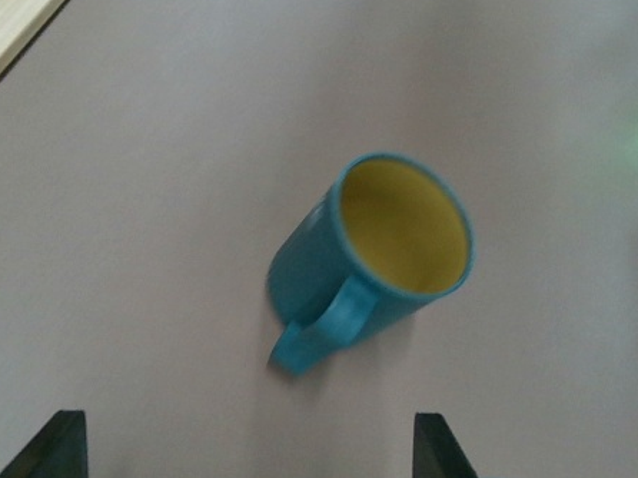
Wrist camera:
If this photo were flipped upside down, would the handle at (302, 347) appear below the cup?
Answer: No.
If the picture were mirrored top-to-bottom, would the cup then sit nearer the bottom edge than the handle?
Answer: Yes.
